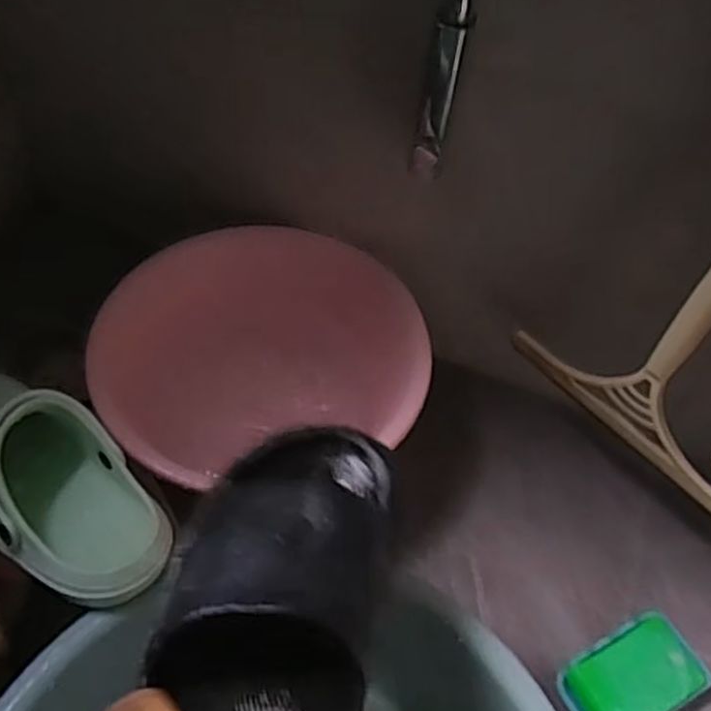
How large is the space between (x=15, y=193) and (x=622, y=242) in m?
0.640

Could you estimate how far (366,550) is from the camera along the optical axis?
386 mm

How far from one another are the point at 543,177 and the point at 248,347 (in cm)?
33.9

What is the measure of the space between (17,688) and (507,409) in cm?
51.9

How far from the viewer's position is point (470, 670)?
498 mm

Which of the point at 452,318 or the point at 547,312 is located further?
the point at 452,318

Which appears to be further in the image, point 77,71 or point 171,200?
point 171,200

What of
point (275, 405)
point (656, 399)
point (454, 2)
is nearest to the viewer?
point (454, 2)

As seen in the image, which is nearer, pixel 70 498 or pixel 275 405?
pixel 70 498

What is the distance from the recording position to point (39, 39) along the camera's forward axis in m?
0.751

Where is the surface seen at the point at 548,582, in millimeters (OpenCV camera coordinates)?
(178, 209, 694)

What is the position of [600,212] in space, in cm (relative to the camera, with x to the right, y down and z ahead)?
(20.1, -11.8, 61.6)

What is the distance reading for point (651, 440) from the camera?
632 millimetres

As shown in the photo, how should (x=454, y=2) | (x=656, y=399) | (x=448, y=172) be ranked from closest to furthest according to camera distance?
(x=454, y=2), (x=656, y=399), (x=448, y=172)

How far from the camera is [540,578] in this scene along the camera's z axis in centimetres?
69.7

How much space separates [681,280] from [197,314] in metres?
0.455

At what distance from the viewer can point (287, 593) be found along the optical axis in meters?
0.345

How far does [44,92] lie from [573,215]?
0.563 meters

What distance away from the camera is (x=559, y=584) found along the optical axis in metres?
0.692

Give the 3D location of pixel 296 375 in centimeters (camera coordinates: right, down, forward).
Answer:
(-6.1, 2.1, 78.0)

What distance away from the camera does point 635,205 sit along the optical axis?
59.2 cm

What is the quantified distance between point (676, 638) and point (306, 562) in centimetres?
43.0

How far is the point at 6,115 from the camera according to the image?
0.784m
